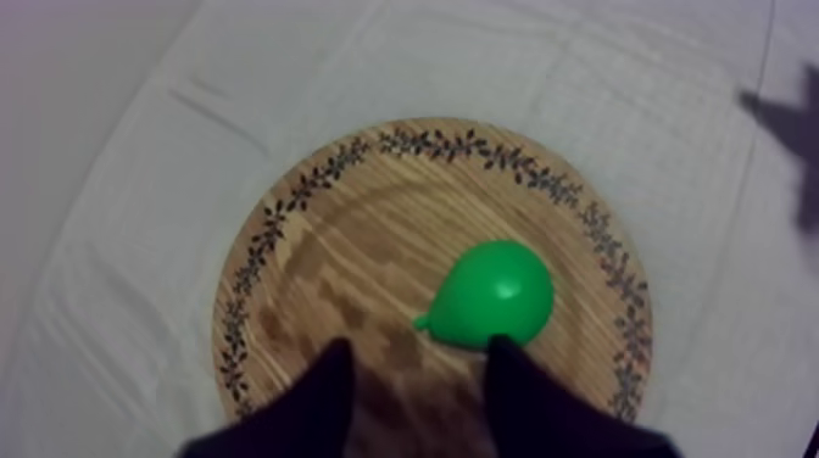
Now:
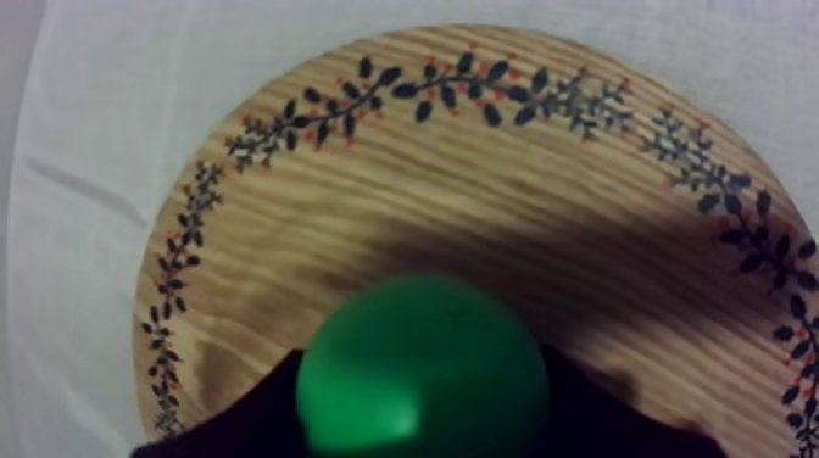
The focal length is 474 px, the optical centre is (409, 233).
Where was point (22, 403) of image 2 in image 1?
[69, 260]
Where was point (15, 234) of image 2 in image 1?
[133, 134]
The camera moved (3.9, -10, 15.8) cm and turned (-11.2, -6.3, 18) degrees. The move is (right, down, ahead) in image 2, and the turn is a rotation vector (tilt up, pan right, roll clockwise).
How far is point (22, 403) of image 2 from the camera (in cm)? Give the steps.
Match in image 1: (69, 260)
Lens distortion: too large to triangulate
Depth ~ 28.7 cm
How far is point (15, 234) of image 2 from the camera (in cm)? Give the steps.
Match in image 1: (133, 134)
Lens distortion: too large to triangulate
Depth ~ 27.5 cm
